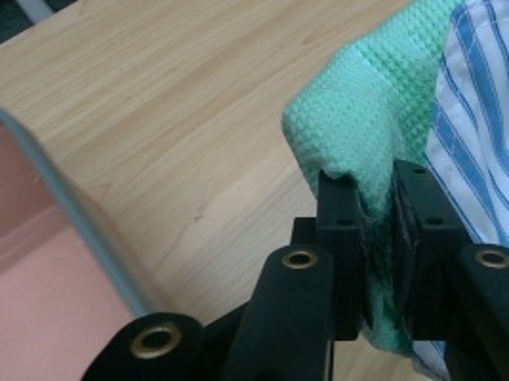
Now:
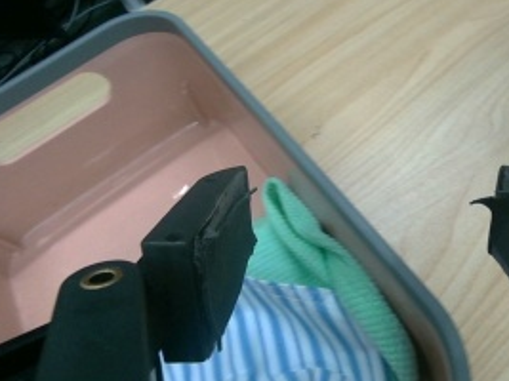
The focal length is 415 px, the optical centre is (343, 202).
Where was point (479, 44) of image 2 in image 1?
hidden
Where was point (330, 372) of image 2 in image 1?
out of view
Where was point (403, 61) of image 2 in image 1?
hidden
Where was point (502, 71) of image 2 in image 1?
hidden
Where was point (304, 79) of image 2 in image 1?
[187, 147]
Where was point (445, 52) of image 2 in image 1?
hidden
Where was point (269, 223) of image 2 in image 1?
hidden
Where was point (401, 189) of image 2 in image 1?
hidden
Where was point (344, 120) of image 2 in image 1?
[230, 200]
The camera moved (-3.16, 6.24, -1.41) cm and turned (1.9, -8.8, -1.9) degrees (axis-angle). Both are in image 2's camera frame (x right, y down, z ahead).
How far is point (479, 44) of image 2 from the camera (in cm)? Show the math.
Same point in image 1: hidden, so can't triangulate
Depth ≈ 29.7 cm
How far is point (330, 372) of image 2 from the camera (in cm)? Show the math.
Same point in image 1: out of view, so can't triangulate
Depth ≈ 17.9 cm
